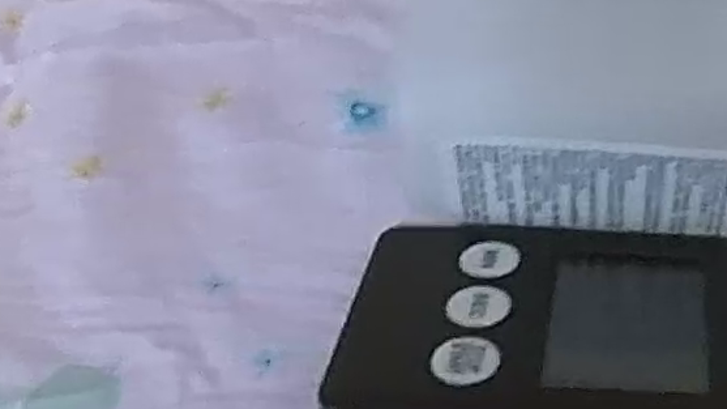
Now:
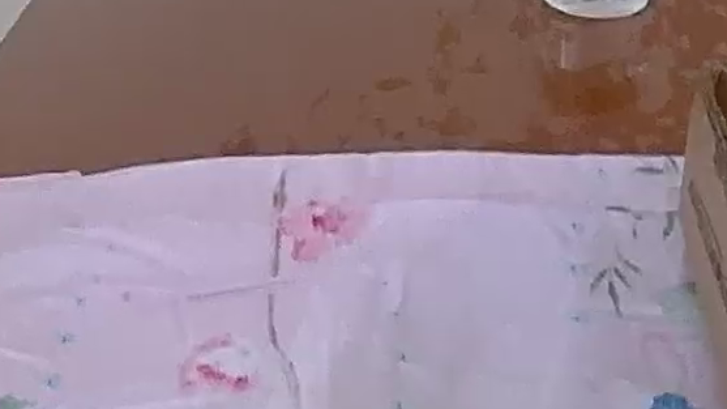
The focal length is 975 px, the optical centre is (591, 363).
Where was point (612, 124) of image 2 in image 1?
out of view
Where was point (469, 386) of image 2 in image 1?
out of view
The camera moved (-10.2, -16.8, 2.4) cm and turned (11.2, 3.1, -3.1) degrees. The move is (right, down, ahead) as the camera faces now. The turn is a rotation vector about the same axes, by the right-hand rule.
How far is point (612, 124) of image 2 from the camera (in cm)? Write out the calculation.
In image 1: out of view, so can't triangulate
Depth ≈ 40.9 cm
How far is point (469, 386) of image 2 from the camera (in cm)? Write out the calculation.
In image 1: out of view, so can't triangulate
Depth ≈ 30.1 cm
